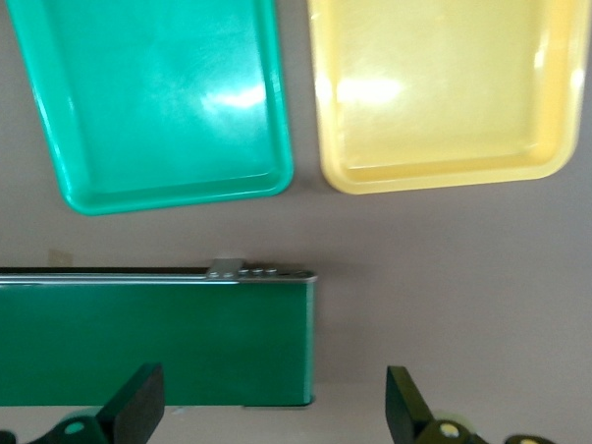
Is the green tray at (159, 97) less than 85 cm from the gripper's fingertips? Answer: Yes.
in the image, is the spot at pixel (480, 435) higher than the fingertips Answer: No.
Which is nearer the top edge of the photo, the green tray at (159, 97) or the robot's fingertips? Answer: The green tray at (159, 97).
